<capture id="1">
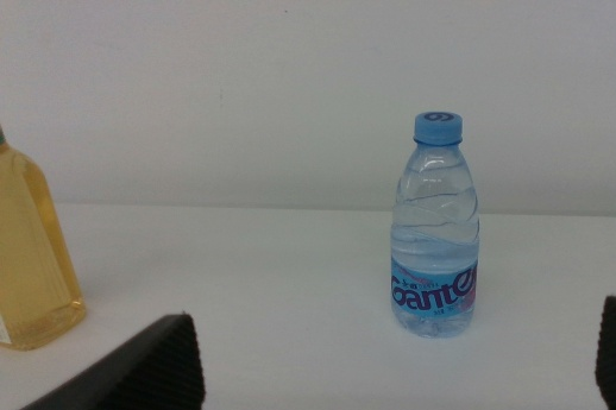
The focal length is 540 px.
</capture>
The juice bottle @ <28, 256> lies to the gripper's left.
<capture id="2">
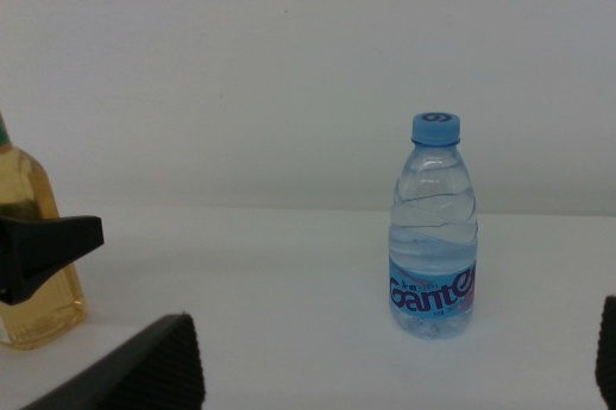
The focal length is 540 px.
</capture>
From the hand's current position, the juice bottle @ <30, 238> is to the left.
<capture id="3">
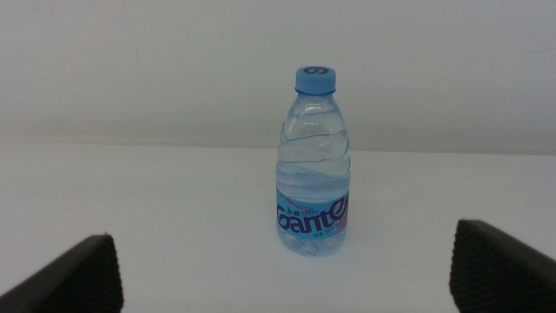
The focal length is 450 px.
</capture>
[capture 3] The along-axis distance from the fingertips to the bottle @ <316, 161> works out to 0.225 m.
